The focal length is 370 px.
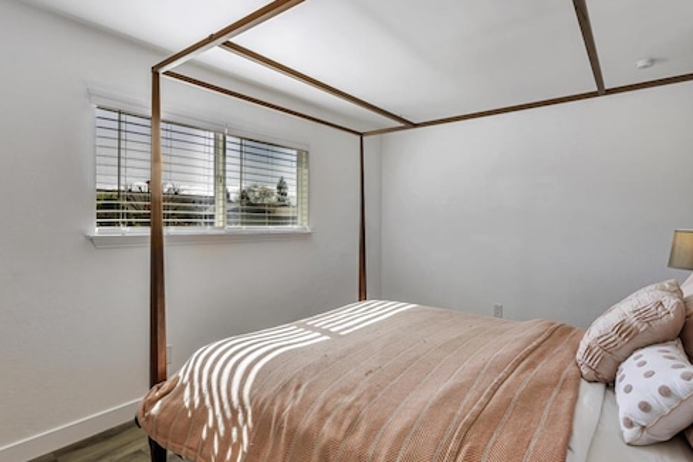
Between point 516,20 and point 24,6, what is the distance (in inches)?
104

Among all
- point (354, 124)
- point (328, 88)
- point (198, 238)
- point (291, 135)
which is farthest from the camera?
point (354, 124)

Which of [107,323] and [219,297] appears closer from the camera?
[107,323]

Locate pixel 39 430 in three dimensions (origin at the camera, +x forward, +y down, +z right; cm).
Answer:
(208, 108, -166)

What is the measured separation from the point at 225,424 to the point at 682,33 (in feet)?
10.6

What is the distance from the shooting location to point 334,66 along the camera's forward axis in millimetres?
2697

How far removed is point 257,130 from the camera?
3165 mm

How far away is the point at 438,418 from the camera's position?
1103mm

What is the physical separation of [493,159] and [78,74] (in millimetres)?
3346

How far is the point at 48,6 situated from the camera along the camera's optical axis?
2.02 metres

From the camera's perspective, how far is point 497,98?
3325 millimetres

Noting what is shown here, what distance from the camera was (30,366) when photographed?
2.05 meters

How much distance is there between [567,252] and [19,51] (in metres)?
4.05

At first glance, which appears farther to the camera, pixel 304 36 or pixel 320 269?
pixel 320 269

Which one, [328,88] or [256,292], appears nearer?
[328,88]

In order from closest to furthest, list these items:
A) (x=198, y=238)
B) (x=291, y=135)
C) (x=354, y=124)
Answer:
(x=198, y=238)
(x=291, y=135)
(x=354, y=124)

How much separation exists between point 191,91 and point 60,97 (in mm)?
795

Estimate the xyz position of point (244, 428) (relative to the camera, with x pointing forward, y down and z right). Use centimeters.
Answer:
(134, 70, -36)

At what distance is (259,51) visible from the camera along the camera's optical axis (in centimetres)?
253

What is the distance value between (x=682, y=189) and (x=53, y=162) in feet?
13.9

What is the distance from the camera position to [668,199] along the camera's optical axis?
9.32 ft

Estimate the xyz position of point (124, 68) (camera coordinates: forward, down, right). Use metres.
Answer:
(2.38, -1.02, -1.39)

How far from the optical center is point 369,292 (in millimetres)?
4428
